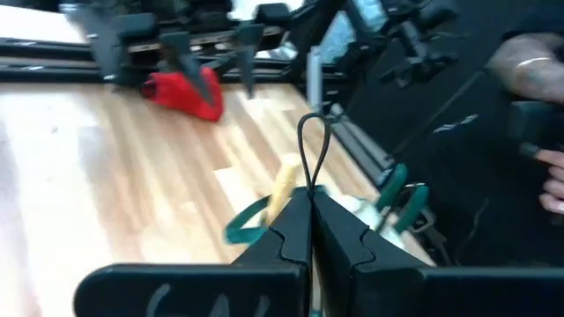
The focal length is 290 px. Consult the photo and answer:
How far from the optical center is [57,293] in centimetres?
26.6

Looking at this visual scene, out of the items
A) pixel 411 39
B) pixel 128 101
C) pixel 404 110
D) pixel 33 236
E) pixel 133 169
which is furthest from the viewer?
pixel 404 110

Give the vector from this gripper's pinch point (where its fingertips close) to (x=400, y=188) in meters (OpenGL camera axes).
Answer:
(0.121, -0.012, -0.210)

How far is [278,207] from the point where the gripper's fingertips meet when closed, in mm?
183

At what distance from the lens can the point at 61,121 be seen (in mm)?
381

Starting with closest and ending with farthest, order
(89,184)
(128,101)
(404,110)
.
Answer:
(89,184), (128,101), (404,110)

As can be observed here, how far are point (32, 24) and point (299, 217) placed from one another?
0.604m

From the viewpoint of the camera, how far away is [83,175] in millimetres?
347

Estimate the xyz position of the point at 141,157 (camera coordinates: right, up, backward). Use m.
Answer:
(-0.202, 0.006, -0.401)

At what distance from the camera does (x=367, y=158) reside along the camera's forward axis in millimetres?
676

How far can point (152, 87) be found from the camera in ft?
1.461

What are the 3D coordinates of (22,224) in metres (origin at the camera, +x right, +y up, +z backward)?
(-0.267, -0.064, -0.288)

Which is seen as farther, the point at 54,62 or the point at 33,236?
the point at 54,62

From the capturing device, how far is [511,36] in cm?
61.8

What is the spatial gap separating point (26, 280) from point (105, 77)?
0.297 meters

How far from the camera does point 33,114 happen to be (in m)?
0.369

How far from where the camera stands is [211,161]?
45.4 cm

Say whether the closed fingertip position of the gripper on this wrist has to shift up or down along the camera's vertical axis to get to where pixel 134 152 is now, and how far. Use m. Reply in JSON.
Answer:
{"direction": "up", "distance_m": 0.031}

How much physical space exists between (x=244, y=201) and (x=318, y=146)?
0.244 metres

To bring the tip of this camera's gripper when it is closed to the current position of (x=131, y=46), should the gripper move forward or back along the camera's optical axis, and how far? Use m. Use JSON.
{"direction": "forward", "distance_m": 0.177}

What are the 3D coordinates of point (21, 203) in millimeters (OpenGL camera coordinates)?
(-278, -45, -299)

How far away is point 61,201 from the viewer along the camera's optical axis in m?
0.318

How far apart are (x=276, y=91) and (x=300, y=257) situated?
0.654 metres

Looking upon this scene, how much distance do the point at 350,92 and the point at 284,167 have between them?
749mm

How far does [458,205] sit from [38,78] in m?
0.896

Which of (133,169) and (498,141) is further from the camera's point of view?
(498,141)

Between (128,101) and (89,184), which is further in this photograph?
(128,101)
